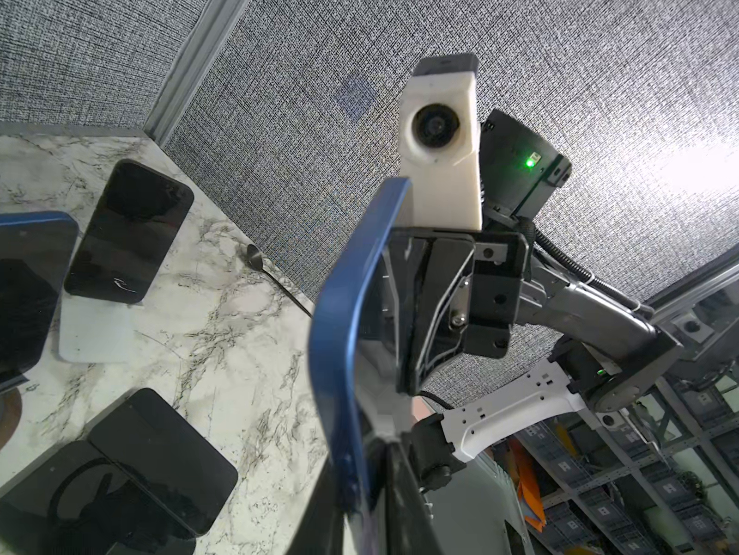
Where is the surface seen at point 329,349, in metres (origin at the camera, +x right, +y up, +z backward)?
(-0.008, -0.014, -0.062)

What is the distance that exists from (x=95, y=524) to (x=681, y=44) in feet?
3.249

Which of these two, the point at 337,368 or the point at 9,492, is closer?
the point at 337,368

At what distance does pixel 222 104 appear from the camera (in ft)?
2.166

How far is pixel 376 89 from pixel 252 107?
0.870 ft

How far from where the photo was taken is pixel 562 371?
0.443 meters

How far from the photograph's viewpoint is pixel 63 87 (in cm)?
46.9

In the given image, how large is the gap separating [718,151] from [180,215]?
2.979 ft

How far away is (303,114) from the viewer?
0.652m

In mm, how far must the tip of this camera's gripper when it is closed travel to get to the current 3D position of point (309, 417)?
447

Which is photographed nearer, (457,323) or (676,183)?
(457,323)

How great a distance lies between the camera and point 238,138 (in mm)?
680

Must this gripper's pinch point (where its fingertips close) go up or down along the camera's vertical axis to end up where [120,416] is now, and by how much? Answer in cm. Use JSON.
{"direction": "down", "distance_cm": 7.8}

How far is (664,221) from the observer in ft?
2.142

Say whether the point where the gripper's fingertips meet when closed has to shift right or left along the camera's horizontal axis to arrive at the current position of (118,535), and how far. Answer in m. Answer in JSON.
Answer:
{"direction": "left", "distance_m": 0.209}

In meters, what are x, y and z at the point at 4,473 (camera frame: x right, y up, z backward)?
(-0.286, -0.143, -0.230)

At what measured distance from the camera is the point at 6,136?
398 millimetres

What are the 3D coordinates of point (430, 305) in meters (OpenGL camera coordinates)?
(0.028, -0.012, -0.144)

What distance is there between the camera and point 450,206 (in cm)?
17.1

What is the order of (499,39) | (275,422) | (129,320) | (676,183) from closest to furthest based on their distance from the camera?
(129,320) → (275,422) → (499,39) → (676,183)

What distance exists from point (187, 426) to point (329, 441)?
35.8 centimetres

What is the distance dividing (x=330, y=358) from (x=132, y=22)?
69.3cm

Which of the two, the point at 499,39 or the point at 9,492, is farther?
the point at 499,39

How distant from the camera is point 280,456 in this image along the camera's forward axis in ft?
1.363

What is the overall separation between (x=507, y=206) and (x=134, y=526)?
0.399 m

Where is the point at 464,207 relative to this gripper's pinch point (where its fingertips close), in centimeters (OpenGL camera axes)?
(5.5, 8.8, -7.7)

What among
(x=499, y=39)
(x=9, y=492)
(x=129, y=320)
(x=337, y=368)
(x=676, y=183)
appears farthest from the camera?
(x=676, y=183)
